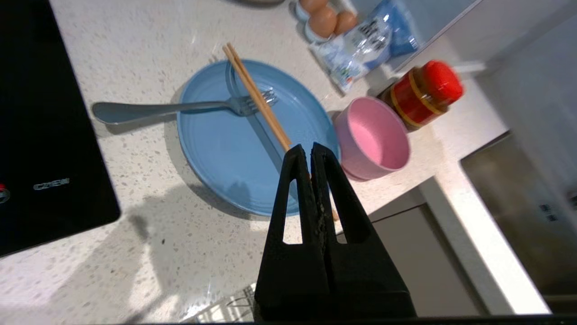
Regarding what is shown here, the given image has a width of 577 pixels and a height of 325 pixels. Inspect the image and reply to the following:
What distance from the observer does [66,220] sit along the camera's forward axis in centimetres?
23.0

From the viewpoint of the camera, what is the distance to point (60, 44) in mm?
288

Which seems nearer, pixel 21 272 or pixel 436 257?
pixel 21 272

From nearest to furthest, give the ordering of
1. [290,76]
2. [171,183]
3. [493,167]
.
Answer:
[171,183], [290,76], [493,167]

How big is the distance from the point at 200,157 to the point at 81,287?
14.7 centimetres

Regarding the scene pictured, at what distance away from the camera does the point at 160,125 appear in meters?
0.307

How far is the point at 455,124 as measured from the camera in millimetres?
639

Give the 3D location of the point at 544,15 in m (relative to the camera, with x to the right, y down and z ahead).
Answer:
(0.518, -0.308, 0.570)

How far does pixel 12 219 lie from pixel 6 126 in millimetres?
81

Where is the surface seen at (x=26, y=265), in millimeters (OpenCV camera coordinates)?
(-190, 71, 211)

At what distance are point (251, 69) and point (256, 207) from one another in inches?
7.50

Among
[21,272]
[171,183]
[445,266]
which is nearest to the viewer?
[21,272]

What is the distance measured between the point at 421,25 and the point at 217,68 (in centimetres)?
31.8

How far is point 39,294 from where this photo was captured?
208 millimetres

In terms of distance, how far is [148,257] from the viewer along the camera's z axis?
0.823 ft

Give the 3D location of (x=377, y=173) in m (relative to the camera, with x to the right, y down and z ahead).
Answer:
(0.119, 0.006, 0.379)

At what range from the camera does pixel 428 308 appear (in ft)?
2.057

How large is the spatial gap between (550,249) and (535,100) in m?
0.422

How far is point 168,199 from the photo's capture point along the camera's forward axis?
0.279 meters

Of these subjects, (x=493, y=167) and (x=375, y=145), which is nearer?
(x=375, y=145)

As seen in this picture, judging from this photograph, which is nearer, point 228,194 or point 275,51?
point 228,194

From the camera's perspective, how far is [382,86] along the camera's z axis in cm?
49.7

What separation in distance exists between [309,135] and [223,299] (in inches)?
9.05
